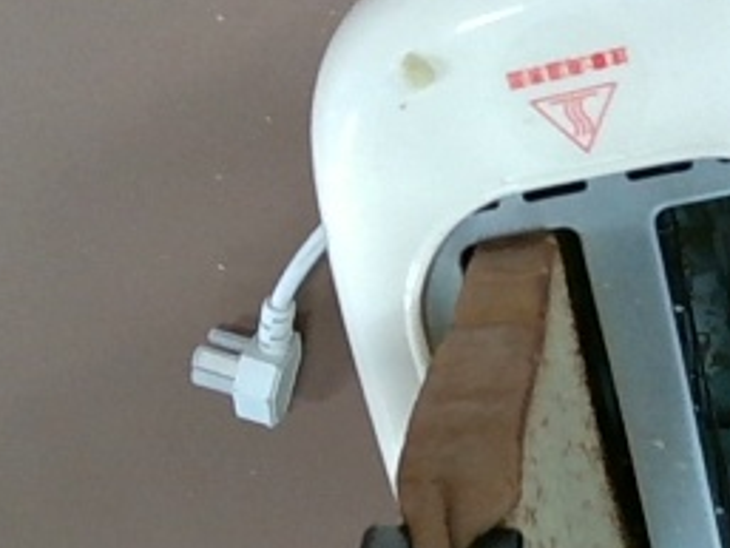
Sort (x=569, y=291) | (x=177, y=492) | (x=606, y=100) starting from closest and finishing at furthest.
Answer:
(x=606, y=100) < (x=569, y=291) < (x=177, y=492)

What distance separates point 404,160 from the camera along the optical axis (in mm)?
222

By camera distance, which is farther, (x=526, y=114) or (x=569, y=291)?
(x=569, y=291)

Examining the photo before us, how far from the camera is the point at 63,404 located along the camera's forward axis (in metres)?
0.465

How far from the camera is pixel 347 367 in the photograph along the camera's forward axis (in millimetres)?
431

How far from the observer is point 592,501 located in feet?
0.769

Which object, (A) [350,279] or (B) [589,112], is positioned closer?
(B) [589,112]

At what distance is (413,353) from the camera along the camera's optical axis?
24.1 cm

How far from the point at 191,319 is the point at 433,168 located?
23.3 cm

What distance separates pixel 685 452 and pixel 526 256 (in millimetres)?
60

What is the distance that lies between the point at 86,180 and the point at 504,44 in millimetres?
250

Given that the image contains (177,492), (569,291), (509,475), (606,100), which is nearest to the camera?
(509,475)

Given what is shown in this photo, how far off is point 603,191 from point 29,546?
35.6 centimetres

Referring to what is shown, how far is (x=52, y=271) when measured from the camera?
442mm

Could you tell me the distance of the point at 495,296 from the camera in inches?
8.31

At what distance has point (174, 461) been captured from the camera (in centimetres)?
46.5

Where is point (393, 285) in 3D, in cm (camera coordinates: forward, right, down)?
(23.5, 0.7, 0.2)

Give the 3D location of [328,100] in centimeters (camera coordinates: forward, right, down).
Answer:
(22.6, -0.7, -3.6)

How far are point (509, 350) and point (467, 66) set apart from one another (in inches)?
2.27

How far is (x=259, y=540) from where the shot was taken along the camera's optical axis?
1.547ft

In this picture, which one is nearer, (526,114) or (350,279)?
(526,114)

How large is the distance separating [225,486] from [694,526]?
25.3cm

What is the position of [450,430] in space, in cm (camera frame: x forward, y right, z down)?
(17.1, 1.4, 2.4)
